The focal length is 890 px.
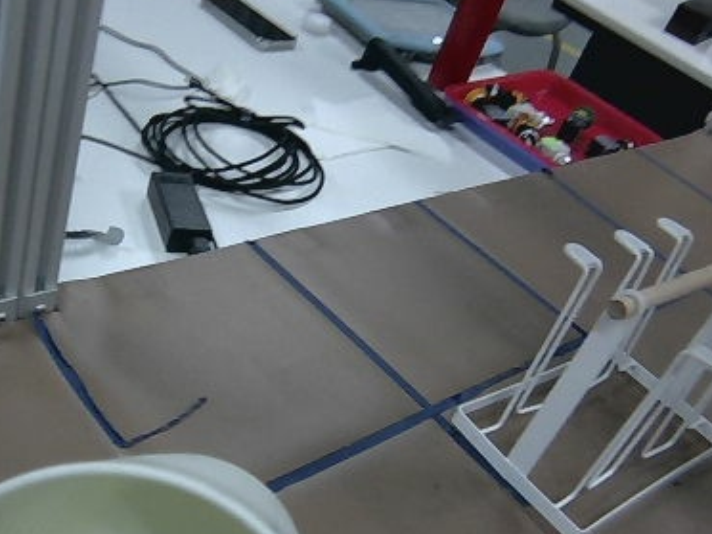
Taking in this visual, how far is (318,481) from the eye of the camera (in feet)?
1.987

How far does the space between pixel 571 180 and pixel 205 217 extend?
0.494 meters

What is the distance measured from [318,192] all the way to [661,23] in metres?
1.445

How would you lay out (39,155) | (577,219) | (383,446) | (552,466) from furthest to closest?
(577,219)
(552,466)
(383,446)
(39,155)

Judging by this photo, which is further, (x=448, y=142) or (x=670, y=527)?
(x=448, y=142)

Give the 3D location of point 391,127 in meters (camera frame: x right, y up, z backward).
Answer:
(0.049, 0.198, -1.299)

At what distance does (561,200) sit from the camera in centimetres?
110.4

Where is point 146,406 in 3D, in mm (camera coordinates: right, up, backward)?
(-146, -97, -605)

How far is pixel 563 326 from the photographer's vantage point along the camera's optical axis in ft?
2.194

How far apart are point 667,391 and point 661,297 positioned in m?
0.087

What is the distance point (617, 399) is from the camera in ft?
2.637

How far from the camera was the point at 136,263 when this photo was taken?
859 millimetres

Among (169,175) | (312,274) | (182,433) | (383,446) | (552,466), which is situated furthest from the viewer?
(169,175)

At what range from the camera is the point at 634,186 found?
1208 mm

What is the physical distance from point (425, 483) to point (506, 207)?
0.475 meters

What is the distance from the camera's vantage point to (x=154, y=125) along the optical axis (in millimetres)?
1056

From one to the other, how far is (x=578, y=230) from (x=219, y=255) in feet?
1.521

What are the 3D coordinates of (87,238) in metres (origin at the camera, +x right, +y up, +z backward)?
(-0.264, 0.029, -0.859)

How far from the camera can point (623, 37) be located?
7.286ft

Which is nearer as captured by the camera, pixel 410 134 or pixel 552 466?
pixel 552 466

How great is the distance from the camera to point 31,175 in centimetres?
55.5

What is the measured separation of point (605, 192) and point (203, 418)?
2.364 ft
